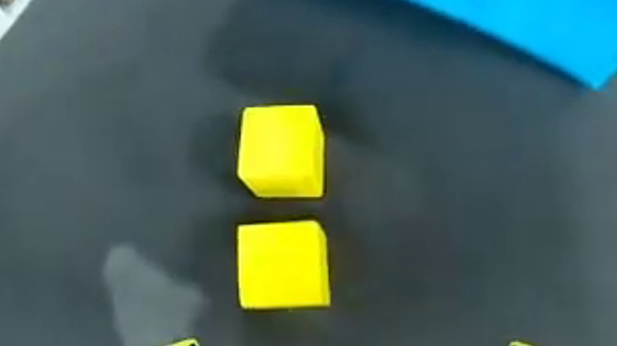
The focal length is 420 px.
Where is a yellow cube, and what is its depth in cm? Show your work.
Pixel: (281, 255)
Edge pixels: (237, 268), (327, 263)
Apparent span = √((327 - 237)² + (268 - 263)²) = 90 px
Actual span ≈ 3.3 cm
Depth = focal length · actual span / apparent span = 420 · 3.3 / 90 = 15.4 cm
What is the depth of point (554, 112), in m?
0.20
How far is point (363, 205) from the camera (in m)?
0.18
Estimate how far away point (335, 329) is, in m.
0.17
